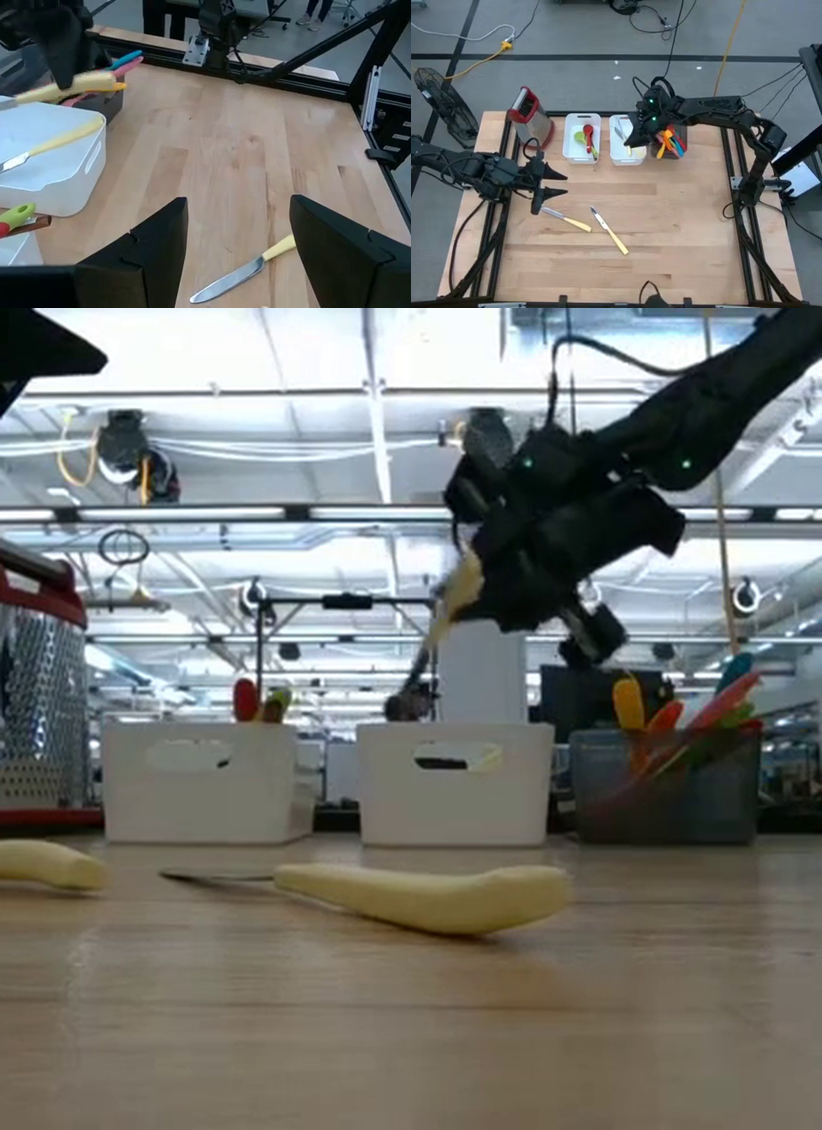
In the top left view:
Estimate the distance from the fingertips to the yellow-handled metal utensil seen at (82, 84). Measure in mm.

Estimated at 245 mm.

